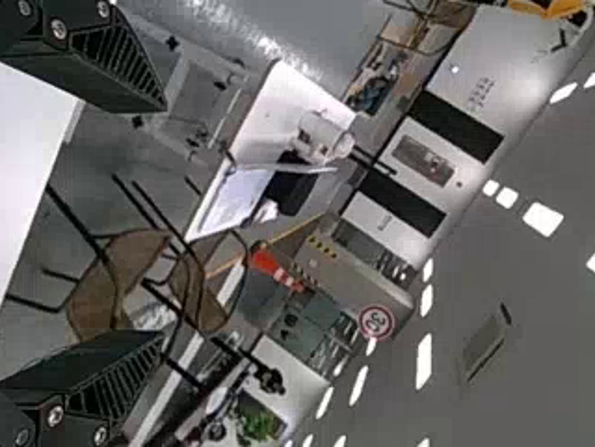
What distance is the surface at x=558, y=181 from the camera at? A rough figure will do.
~513cm
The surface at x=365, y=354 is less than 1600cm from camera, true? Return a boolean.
true
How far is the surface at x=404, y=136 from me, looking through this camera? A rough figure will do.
~998cm
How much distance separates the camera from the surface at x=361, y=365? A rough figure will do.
~893cm
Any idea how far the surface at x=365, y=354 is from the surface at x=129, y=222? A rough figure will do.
~818cm
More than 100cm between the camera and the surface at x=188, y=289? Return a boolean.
true
